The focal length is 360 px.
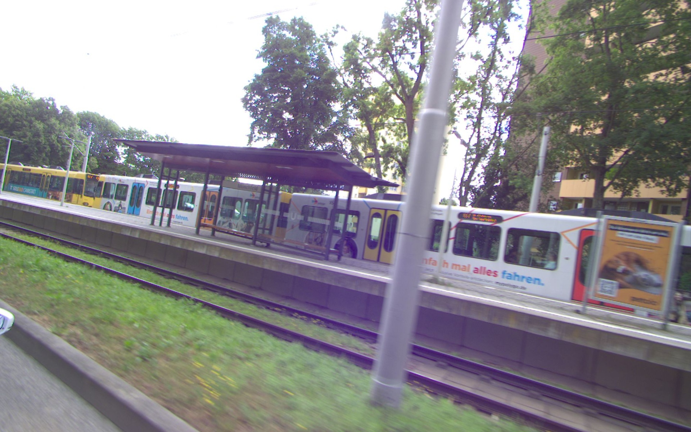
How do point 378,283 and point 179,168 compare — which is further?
point 179,168

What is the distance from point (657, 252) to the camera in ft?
24.7

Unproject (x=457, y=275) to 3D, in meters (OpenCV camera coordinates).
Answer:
(3.82, 1.65, 12.27)

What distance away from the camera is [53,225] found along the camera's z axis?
17315mm

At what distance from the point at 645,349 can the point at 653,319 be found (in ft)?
15.0

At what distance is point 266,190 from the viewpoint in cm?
1418

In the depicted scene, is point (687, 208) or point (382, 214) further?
point (687, 208)

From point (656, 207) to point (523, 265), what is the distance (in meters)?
22.8

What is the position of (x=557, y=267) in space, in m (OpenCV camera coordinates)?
(6.34, 1.20, 10.70)

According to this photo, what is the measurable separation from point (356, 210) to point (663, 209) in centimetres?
2791

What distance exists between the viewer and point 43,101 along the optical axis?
172 feet

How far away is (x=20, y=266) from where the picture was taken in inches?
228

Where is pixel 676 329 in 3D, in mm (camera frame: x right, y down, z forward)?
(7265, 2197, 7838)

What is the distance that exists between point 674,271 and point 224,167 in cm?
1407

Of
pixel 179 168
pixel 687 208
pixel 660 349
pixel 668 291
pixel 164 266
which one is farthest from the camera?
pixel 687 208

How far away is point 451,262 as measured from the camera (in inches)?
490

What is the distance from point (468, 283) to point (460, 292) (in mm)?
2841

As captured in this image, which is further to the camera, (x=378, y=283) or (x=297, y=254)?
(x=297, y=254)

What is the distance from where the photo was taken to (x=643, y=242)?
25.1 feet

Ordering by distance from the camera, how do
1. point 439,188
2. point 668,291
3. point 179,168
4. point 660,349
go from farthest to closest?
1. point 179,168
2. point 668,291
3. point 660,349
4. point 439,188

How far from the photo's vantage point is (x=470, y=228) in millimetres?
14647

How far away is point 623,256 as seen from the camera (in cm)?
782

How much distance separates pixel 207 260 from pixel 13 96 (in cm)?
7363
